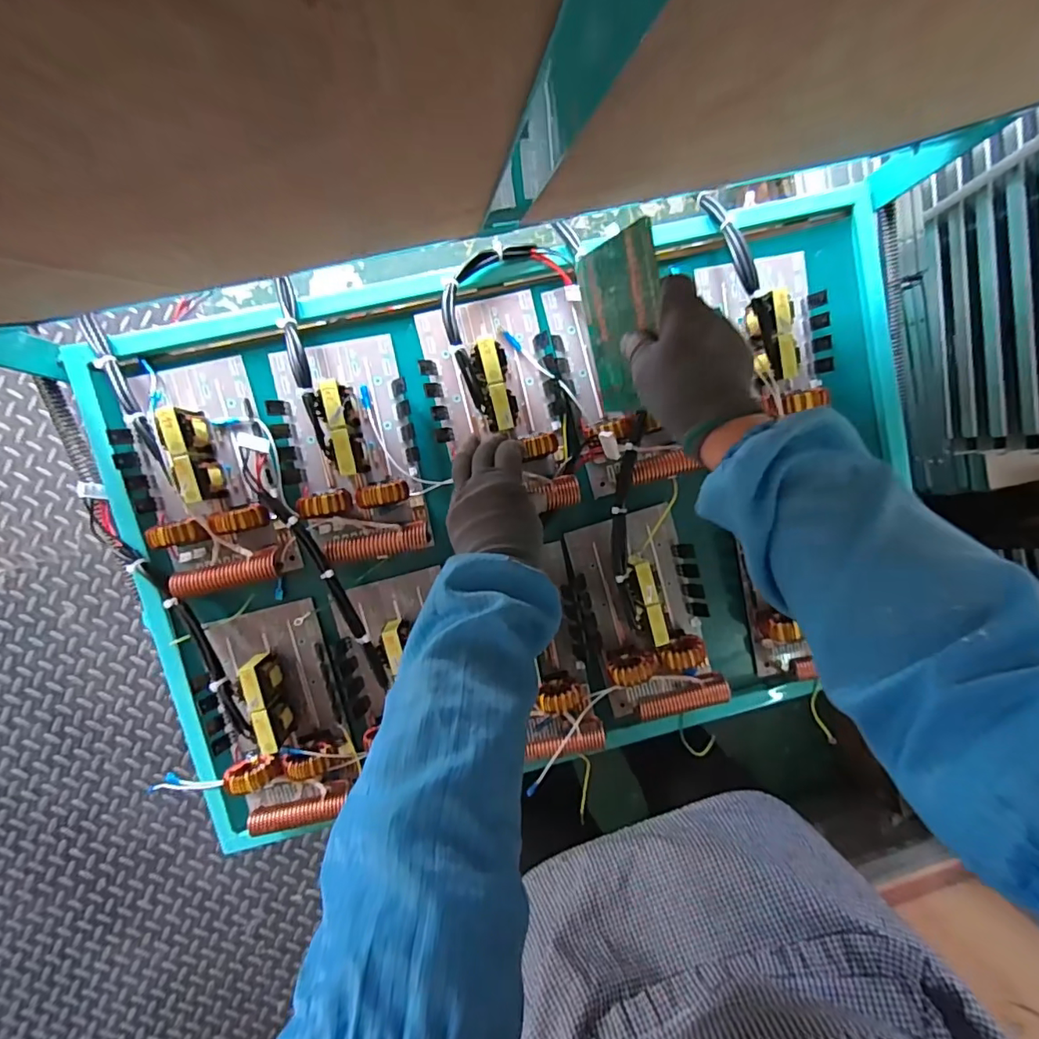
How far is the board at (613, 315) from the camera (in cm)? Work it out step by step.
Endpoints: (609, 238), (638, 408)
Real size ≈ 15.3 cm
Size in pixels = √((638 - 609)² + (408 - 238)²) = 172 px
Focal length ≈ 530 px
Distance = focal length × real size / size in pixels = 530 × 15.3 / 172 = 47.1 cm
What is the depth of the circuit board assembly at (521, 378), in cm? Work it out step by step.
Endpoints: (488, 299), (518, 432)
Real size ≈ 14.0 cm
Size in pixels = √((518 - 488)² + (432 - 299)²) = 136 px
Distance = focal length × real size / size in pixels = 530 × 14.0 / 136 = 54.6 cm
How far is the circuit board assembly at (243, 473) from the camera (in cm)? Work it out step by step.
Endpoints: (180, 394), (180, 598)
Real size ≈ 20.2 cm
Size in pixels = 598 - 394 = 204 px
Distance = focal length × real size / size in pixels = 530 × 20.2 / 204 = 52.5 cm
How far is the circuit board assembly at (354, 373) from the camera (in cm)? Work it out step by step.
Endpoints: (387, 333), (413, 492)
Real size ≈ 16.3 cm
Size in pixels = √((413 - 387)² + (492 - 333)²) = 161 px
Distance = focal length × real size / size in pixels = 530 × 16.3 / 161 = 53.7 cm
